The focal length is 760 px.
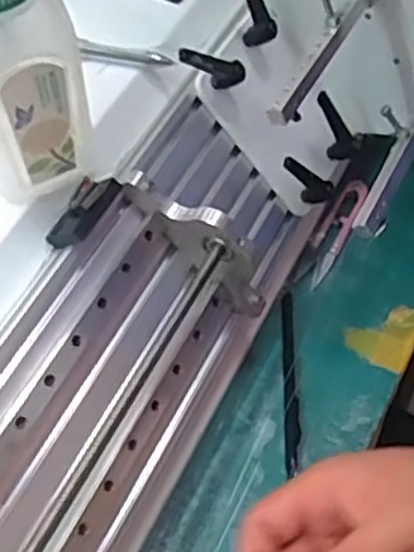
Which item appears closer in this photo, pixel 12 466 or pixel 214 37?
pixel 12 466

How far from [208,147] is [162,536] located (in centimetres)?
24.2

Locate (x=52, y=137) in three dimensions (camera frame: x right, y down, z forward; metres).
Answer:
(-0.077, -0.069, 0.392)

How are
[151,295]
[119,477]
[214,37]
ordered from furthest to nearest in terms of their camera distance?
[214,37]
[151,295]
[119,477]

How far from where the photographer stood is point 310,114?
1.659 ft

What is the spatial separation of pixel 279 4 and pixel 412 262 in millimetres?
207

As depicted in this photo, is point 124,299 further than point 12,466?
Yes

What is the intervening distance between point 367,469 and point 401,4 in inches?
11.17

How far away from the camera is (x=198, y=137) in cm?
48.6

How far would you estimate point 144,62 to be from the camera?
476 mm

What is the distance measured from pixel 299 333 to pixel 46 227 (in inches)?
7.53

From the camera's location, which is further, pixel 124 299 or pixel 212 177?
pixel 212 177

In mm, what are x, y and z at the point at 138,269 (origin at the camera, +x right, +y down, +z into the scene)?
(-38, -4, 430)

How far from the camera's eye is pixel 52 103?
374 millimetres

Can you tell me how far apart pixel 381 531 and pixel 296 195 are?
0.249 meters

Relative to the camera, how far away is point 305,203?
51.9 centimetres

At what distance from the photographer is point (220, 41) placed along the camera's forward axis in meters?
0.499

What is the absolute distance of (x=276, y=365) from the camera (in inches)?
20.03

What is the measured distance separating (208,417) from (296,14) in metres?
0.273

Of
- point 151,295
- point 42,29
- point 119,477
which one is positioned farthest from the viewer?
point 151,295

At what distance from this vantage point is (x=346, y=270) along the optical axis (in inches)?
21.49

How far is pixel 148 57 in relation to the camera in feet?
1.557

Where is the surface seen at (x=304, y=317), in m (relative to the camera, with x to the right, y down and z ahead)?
(0.069, 0.029, 0.527)
